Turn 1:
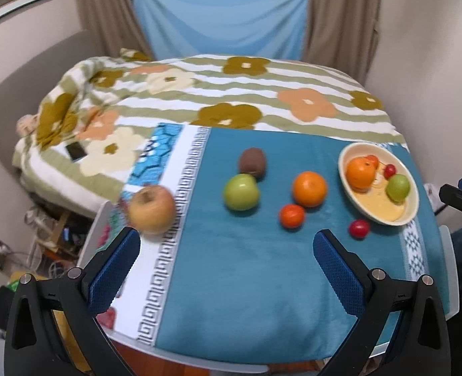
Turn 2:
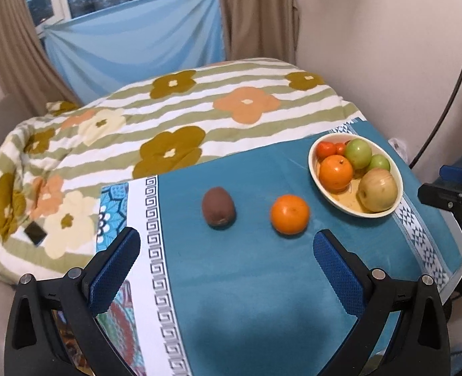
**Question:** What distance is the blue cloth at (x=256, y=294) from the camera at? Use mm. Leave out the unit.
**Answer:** 248

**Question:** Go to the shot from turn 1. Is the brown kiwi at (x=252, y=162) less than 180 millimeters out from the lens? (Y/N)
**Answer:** N.

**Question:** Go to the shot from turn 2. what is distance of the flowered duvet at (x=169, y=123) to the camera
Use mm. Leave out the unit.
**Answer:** 785

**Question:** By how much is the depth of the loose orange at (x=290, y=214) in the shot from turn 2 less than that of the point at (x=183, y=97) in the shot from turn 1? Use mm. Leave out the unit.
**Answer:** 592

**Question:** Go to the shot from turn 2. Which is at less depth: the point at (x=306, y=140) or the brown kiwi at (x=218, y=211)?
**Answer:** brown kiwi at (x=218, y=211)

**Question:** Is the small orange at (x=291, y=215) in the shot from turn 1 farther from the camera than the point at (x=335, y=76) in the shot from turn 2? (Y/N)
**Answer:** N.

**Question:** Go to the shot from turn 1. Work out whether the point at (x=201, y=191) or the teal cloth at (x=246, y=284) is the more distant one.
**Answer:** point at (x=201, y=191)

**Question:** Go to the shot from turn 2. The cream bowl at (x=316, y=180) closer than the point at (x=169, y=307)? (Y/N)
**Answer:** N.

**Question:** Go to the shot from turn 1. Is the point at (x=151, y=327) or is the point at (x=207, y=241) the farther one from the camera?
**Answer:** point at (x=207, y=241)

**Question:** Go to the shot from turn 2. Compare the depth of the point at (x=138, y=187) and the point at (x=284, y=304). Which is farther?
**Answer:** point at (x=138, y=187)

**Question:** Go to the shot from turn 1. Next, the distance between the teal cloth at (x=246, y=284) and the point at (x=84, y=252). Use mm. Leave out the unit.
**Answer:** 233

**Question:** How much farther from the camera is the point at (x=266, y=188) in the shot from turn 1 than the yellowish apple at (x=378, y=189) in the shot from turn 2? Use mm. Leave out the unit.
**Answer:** 97

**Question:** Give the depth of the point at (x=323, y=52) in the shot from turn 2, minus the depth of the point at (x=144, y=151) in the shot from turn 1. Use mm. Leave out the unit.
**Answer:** 570

